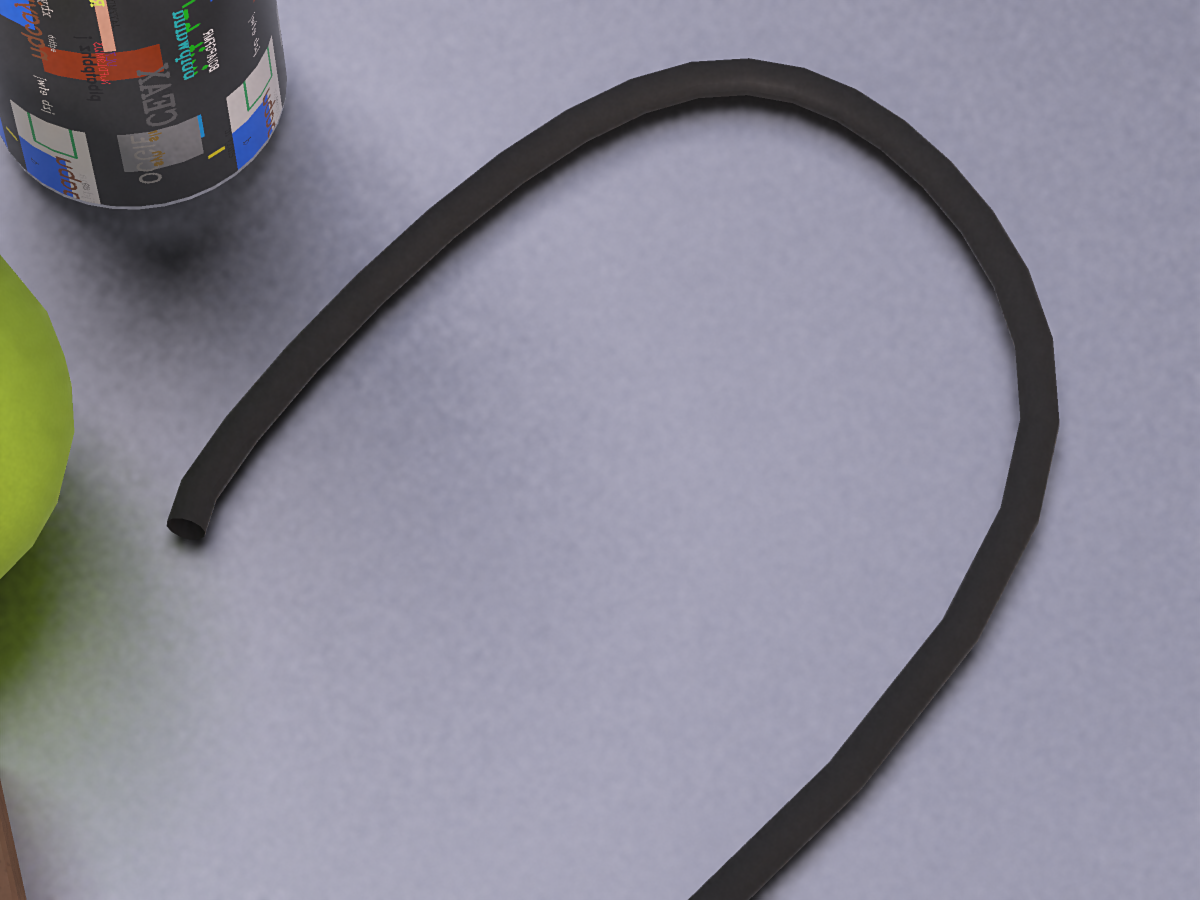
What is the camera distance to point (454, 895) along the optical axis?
0.612 m

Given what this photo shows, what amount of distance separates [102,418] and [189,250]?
0.122 feet

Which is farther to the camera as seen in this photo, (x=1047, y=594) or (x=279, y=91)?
(x=279, y=91)

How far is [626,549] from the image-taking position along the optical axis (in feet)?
2.115

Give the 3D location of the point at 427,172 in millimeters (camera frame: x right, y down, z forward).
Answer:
(-31, -50, 685)

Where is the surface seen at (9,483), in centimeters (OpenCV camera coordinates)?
(-9.3, 0.5, 60.3)

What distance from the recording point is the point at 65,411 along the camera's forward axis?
61.7 centimetres

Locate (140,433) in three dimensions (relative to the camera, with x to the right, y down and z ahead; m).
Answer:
(-0.079, -0.003, 0.658)

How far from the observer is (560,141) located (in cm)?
68.1

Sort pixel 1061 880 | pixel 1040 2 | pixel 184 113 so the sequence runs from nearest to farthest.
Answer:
1. pixel 1061 880
2. pixel 184 113
3. pixel 1040 2

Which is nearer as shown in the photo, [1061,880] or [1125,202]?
[1061,880]

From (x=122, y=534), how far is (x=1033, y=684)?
0.509 feet

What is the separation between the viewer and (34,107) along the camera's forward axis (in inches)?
25.90

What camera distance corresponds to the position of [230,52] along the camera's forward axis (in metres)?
0.654

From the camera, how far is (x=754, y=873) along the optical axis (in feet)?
1.990

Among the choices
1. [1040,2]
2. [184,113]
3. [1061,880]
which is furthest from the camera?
[1040,2]

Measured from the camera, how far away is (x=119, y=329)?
669mm

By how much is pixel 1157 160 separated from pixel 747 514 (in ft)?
0.342

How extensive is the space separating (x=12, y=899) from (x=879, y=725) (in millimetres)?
142

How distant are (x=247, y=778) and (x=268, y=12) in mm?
135

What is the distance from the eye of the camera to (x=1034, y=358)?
0.655m

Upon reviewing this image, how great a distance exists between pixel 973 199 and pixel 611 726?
0.119 meters
